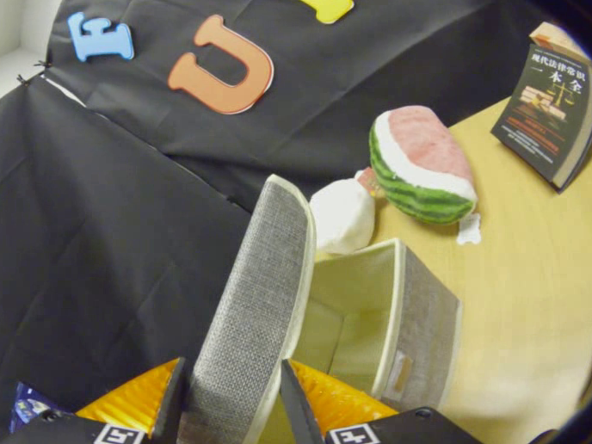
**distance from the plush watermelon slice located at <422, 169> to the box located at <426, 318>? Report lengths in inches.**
Estimated: 9.2 in.

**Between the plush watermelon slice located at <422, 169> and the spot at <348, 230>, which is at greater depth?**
Probably the spot at <348, 230>.

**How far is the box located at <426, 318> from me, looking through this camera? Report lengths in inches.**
It's roughly 8.4 in from the lens.

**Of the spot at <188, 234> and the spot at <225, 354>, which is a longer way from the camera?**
The spot at <188, 234> is the farther one.

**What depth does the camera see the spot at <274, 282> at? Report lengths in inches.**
Its depth is about 5.9 in.

